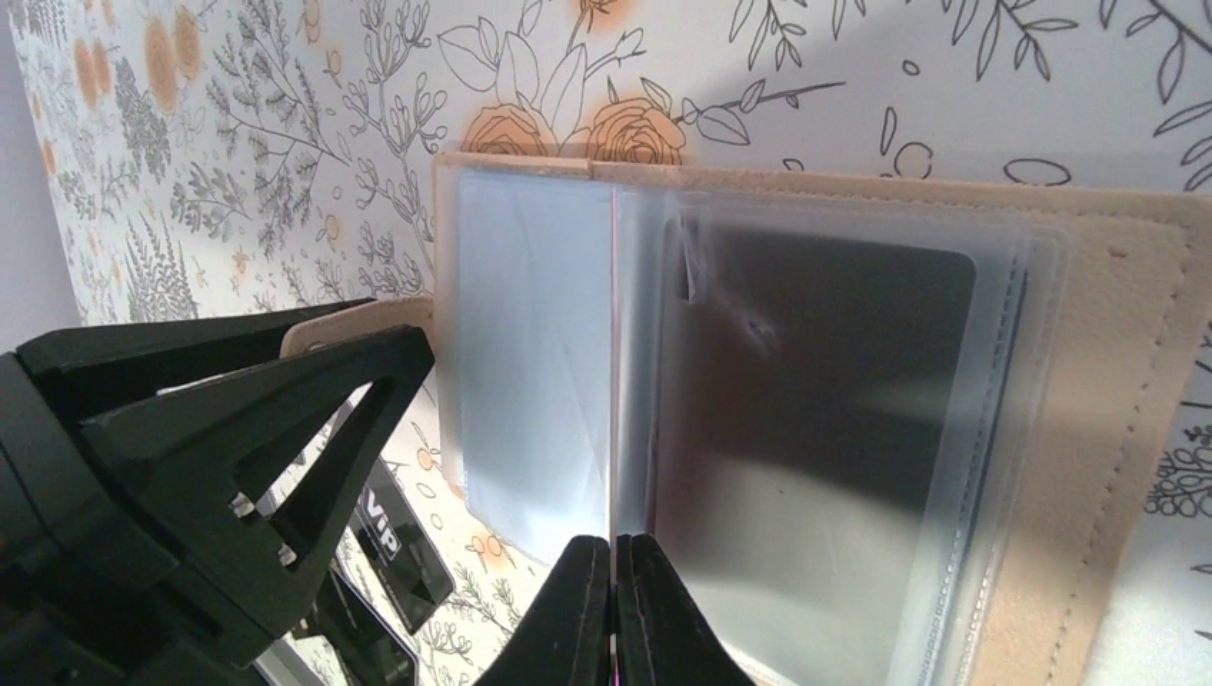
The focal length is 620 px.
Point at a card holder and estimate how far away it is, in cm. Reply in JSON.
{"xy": [893, 360], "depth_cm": 9.5}
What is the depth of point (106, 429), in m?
0.12
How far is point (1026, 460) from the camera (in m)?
0.09
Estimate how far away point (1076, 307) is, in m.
0.08
